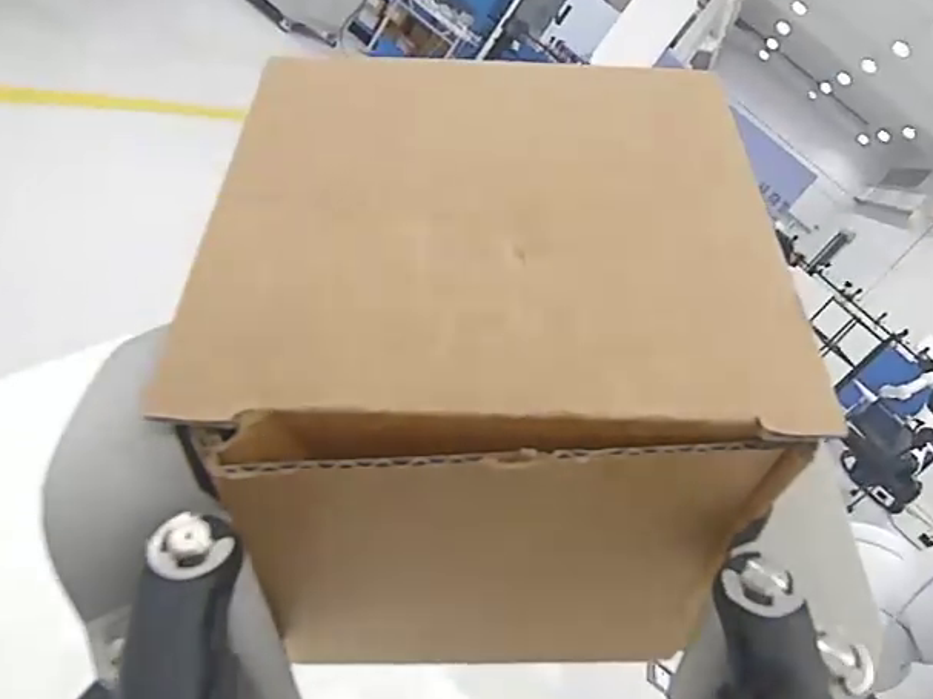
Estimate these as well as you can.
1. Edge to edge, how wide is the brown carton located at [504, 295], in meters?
0.085 m
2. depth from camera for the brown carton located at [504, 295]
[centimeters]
10.0 cm
